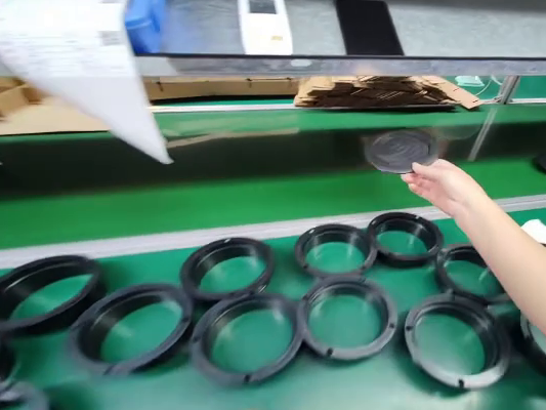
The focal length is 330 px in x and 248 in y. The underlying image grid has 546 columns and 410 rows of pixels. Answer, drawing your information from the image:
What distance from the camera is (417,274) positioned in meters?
0.529

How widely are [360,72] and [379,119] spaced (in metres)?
0.905

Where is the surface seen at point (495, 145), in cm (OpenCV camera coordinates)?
(97.3, -33.9, 123.7)

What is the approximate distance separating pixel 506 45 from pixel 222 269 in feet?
1.946

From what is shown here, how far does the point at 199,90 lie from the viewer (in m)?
1.058

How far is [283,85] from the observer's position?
1.069 m

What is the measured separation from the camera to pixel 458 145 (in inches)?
59.87

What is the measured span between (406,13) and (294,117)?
0.821m

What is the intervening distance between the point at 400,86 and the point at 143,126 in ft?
2.863

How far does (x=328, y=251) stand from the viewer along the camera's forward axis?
0.533 meters

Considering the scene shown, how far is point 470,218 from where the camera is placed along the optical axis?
0.371 meters

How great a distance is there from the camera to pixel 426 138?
464 mm

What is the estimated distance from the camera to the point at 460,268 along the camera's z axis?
49.0 cm

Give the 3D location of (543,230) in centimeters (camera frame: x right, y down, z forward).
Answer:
(50.7, 7.3, 53.4)

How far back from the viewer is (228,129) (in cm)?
126.0

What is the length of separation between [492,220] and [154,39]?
450 mm

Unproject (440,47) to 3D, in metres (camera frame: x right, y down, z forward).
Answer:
(0.211, -0.270, 0.355)
